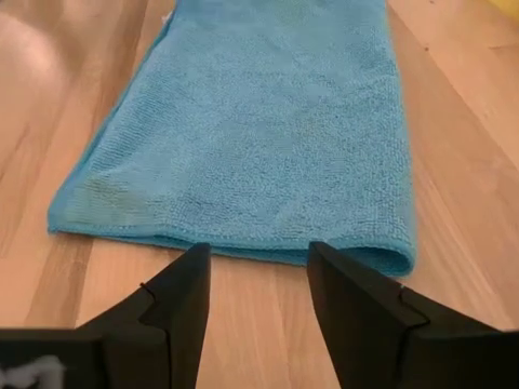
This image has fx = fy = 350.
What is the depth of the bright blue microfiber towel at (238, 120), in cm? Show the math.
True span: about 18.8 cm
Edge pixels: (115, 107), (407, 139)
Span in the image = sqrt((407 - 115)^2 + (139 - 107)^2) = 294 px
Distance = focal length * true span / span in the image = 350 * 18.8 / 294 = 22.4 cm
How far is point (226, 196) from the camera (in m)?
0.19
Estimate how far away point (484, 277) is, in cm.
15.6
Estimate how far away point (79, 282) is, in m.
0.17
